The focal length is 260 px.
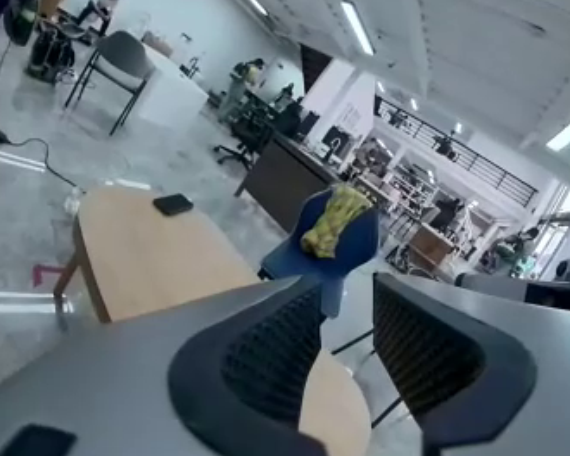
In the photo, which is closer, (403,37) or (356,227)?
(356,227)

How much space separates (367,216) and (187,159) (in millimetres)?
1840

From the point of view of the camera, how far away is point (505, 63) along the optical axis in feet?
5.534

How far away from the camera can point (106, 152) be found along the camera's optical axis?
1.630 meters

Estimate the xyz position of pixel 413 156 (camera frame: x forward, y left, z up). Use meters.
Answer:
(3.808, -2.090, 1.097)

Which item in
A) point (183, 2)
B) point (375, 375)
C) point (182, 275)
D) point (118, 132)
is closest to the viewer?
point (182, 275)

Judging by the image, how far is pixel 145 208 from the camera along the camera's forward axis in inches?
32.64

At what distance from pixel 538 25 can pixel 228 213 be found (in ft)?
9.840

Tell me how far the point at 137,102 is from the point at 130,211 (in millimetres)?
2127

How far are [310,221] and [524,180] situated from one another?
4417mm

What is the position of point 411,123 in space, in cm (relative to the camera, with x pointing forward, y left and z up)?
(371.0, -208.2, 165.5)

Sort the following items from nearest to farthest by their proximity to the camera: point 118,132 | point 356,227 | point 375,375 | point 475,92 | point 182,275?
point 182,275, point 356,227, point 375,375, point 118,132, point 475,92

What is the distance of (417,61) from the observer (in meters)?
2.691

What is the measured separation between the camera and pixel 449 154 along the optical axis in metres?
3.632

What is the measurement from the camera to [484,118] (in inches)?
111.94

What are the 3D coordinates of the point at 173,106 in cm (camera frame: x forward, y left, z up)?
(254.7, 123.7, 121.6)

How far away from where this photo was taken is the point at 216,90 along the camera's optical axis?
13.791 feet

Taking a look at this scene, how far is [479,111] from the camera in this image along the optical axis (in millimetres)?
2884

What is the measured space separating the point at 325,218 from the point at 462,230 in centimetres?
354.8

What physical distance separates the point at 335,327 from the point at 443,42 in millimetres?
3124

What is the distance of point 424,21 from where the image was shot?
2.001 meters

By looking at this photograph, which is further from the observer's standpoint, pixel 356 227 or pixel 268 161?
pixel 268 161

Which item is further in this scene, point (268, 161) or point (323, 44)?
point (323, 44)
